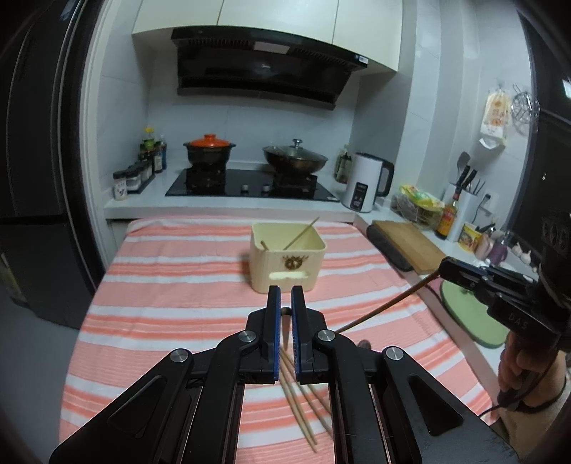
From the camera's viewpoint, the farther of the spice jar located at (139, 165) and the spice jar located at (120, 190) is the spice jar located at (139, 165).
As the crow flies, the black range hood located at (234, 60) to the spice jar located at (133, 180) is 72 centimetres.
